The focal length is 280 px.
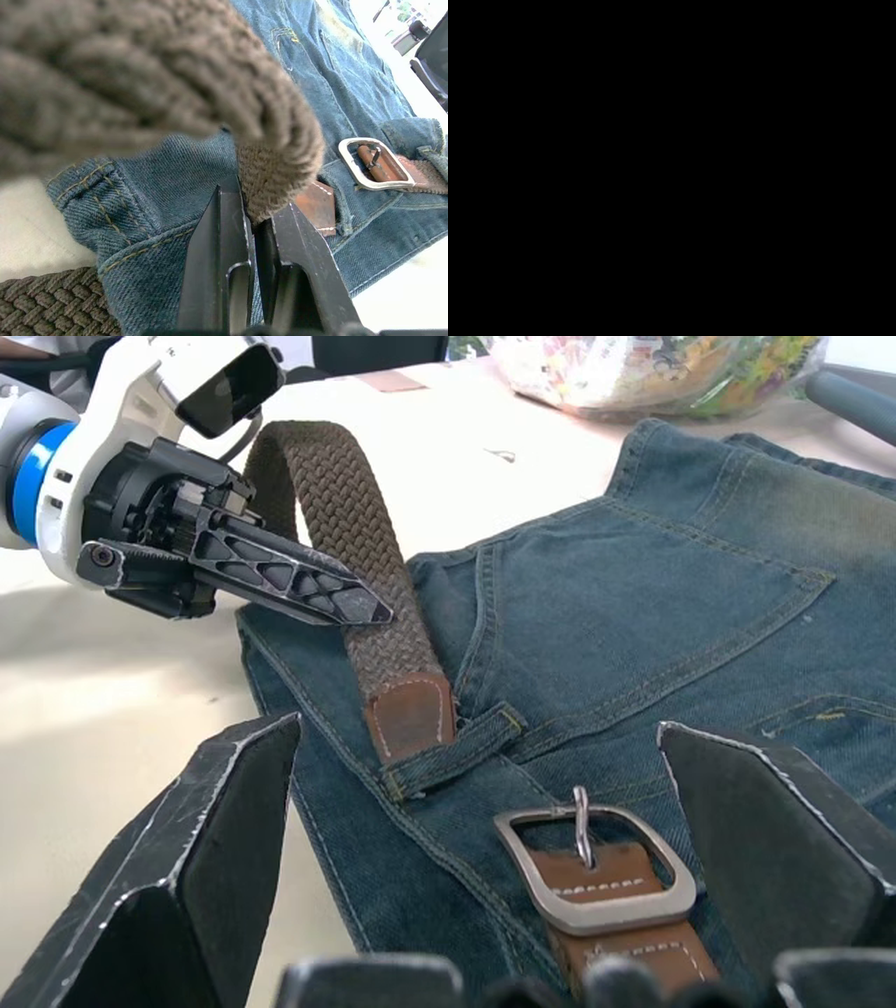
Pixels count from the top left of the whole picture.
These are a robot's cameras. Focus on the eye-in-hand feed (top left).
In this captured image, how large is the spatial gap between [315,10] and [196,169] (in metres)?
0.32

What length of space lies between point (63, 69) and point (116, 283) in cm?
6.6

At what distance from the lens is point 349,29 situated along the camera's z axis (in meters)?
0.39

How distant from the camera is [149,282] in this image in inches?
3.46

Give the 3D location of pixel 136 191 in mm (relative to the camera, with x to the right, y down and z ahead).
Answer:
(-31, 8, 99)

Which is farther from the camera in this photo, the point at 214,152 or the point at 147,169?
the point at 214,152

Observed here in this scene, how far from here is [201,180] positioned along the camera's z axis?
0.392 ft

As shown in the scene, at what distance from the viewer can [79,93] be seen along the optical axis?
47mm

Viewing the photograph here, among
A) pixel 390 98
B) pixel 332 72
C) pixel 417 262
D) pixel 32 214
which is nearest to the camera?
pixel 32 214

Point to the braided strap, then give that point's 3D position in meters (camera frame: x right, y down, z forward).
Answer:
[276, 178], at (0.012, 0.002, 0.061)

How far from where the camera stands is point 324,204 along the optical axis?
14.9cm

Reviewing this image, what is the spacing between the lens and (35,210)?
0.09 m

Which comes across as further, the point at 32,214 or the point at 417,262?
the point at 417,262

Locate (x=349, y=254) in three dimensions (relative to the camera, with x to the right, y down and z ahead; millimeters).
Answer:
(68, 47, 149)

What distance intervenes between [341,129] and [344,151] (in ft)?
0.10

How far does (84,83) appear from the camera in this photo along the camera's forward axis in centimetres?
4.7

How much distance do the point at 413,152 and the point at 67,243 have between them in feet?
0.87

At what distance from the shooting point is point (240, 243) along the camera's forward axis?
64 millimetres
